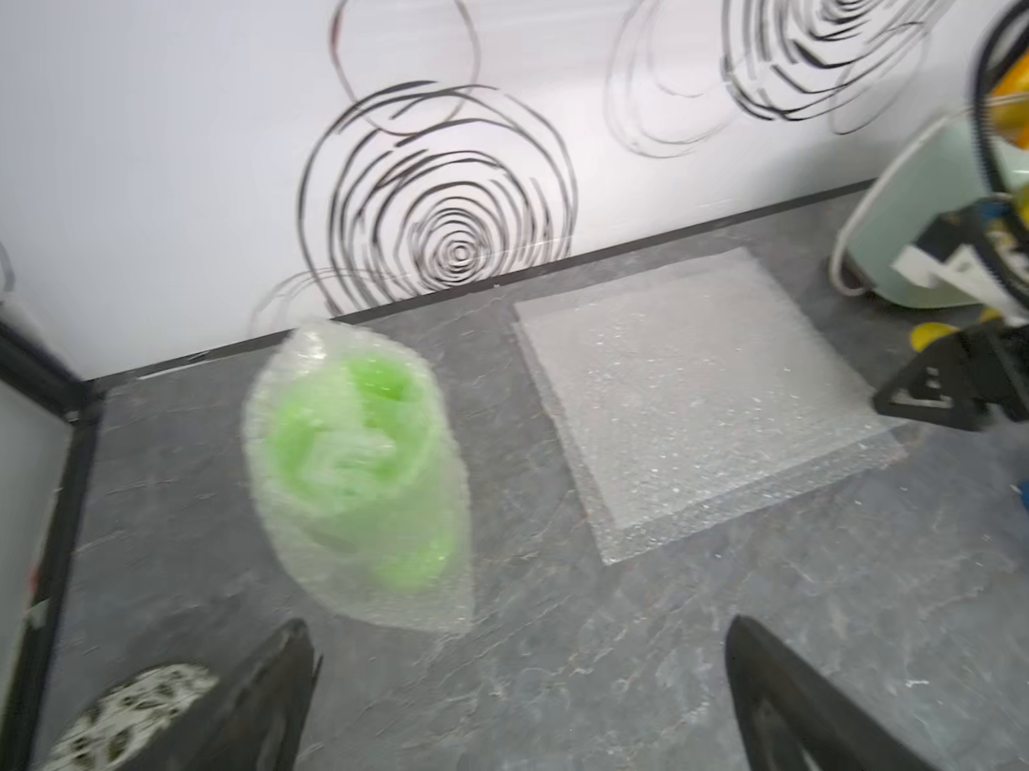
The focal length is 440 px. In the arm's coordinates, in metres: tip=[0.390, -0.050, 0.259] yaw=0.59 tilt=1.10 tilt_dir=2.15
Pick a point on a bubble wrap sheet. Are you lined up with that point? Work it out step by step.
Bubble wrap sheet: at (711, 411)
Going straight down, the gripper lands at: (512, 694)
Offset right in the picture ≈ 0.187 m
Offset up in the picture ≈ 0.208 m
Picture right, in the arm's axes = (cos(yaw), sin(yaw)) = (cos(0.59), sin(0.59)) = (0.831, 0.556)
Picture up, in the arm's axes = (-sin(yaw), cos(yaw)) = (-0.556, 0.831)
Move = offset right × picture right + offset up × picture up = 0.187 × (0.831, 0.556) + 0.208 × (-0.556, 0.831) = (0.040, 0.277) m
New position = tip + move = (0.390, -0.050) + (0.040, 0.277) = (0.430, 0.227) m
Distance to move = √(0.040² + 0.277²) = 0.280 m
Lined up (within 0.02 m)? 0.280 ≥ 0.02, so no
